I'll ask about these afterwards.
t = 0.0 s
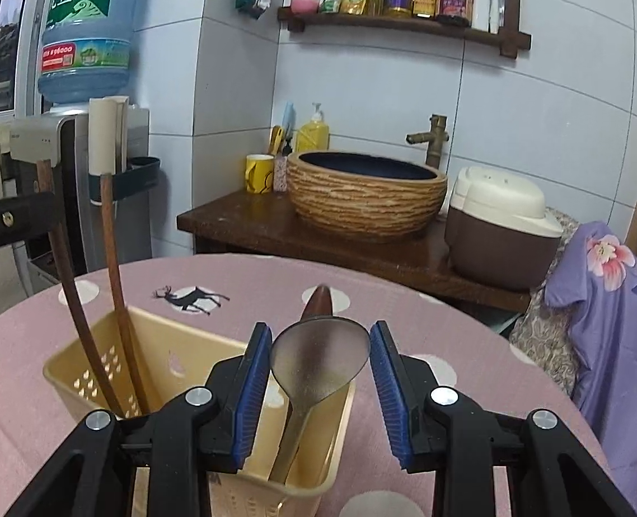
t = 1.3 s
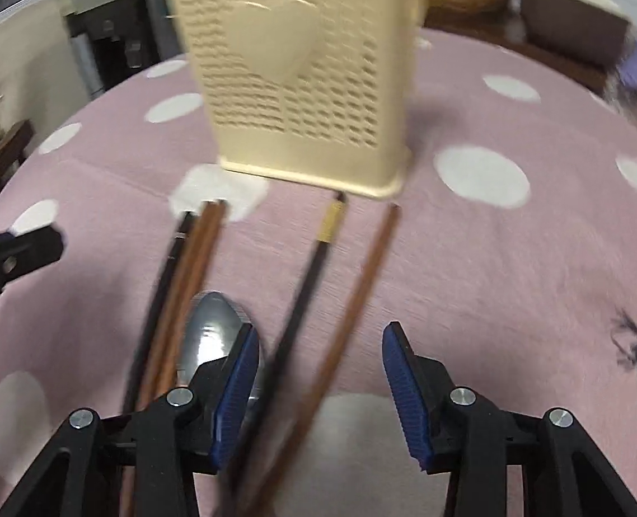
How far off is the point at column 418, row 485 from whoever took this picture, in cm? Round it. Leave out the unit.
11
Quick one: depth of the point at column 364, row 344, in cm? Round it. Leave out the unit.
15
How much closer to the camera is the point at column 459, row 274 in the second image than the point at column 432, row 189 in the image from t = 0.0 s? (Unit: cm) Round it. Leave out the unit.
51
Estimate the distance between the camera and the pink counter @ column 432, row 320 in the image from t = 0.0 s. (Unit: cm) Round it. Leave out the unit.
47
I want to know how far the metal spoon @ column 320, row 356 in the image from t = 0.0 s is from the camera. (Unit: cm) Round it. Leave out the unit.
12
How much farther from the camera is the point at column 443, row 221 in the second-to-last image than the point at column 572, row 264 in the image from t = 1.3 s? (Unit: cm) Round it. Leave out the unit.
74
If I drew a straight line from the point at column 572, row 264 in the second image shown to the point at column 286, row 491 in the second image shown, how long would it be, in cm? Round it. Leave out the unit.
19
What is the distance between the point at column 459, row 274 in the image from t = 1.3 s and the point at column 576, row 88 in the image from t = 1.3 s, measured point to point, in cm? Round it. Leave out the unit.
41
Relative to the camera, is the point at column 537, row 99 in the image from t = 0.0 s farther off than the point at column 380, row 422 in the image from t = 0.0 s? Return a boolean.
true
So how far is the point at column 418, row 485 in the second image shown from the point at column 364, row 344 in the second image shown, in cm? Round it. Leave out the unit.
7
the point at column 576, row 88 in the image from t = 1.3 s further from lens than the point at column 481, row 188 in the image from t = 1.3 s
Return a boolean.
true
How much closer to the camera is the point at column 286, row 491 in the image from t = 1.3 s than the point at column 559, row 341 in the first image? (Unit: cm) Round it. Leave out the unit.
44
